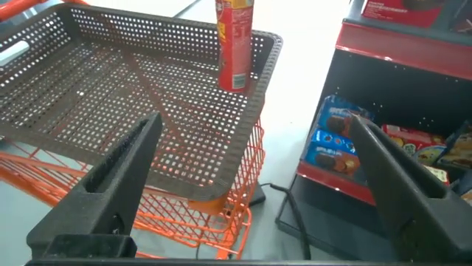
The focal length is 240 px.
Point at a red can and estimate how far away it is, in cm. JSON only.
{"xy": [240, 69], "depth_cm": 42.0}
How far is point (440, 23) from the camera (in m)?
0.35
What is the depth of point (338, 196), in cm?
105.6
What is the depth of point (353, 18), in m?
0.39
